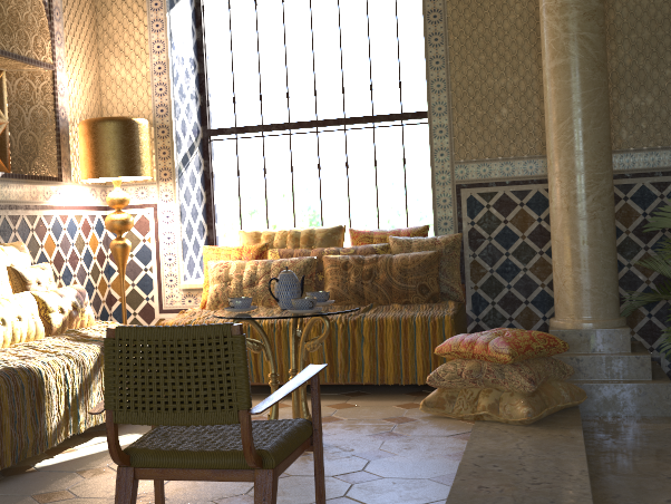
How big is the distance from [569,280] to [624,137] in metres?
1.70

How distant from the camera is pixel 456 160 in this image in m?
10.2

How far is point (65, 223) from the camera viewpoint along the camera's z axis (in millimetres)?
10058

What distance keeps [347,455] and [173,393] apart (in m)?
2.97

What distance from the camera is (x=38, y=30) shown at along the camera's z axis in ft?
31.6

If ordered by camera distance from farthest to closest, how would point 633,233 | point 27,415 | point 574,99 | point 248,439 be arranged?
1. point 633,233
2. point 574,99
3. point 27,415
4. point 248,439

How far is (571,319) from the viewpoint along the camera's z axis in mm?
9165

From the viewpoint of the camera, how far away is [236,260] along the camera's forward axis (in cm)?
1023

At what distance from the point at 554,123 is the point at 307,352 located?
352 centimetres

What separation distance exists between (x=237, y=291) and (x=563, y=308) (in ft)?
10.3

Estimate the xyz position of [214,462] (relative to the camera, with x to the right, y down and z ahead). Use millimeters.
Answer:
(-522, 905, 4236)

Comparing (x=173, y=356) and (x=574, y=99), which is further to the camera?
(x=574, y=99)

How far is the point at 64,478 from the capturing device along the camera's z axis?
6.48 metres

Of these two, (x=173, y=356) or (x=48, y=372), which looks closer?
(x=173, y=356)

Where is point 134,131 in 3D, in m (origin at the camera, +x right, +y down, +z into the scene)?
(-2.04, -1.23, 9.90)

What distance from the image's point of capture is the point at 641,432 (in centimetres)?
808

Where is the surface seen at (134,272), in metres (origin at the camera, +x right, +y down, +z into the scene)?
(-2.27, 0.23, 11.00)

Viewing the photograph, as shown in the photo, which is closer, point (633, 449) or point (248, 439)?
point (248, 439)

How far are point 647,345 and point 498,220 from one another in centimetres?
187

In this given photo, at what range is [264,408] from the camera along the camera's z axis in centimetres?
404

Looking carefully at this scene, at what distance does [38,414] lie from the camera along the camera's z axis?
674cm

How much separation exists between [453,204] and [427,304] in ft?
4.22

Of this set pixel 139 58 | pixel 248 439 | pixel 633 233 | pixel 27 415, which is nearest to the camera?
pixel 248 439
